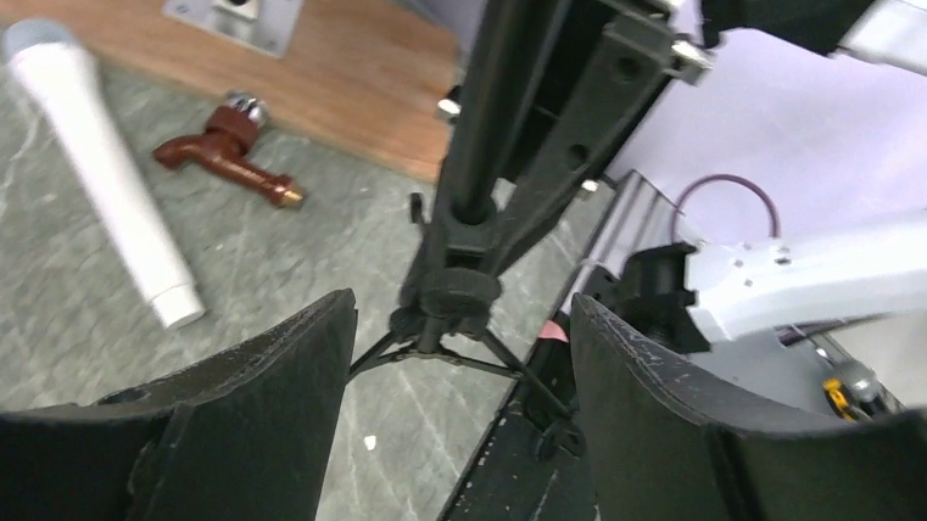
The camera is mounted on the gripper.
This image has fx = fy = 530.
Answer farther or closer: relative to the camera, which way must the white microphone located at (52, 65) move to reach the wooden board located at (357, 83)? Farther
I need the wooden board located at (357, 83) at the white microphone located at (52, 65). Do I move it left or right in the picture? Left
